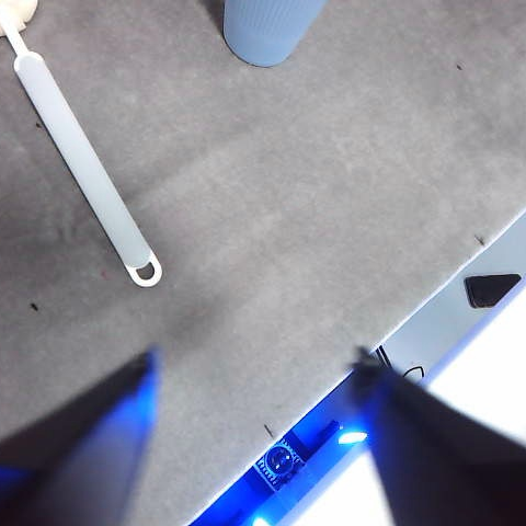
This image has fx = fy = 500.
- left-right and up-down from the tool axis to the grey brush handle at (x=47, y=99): Left by 0.128 m and up by 0.059 m
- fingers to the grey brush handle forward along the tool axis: 0.210 m
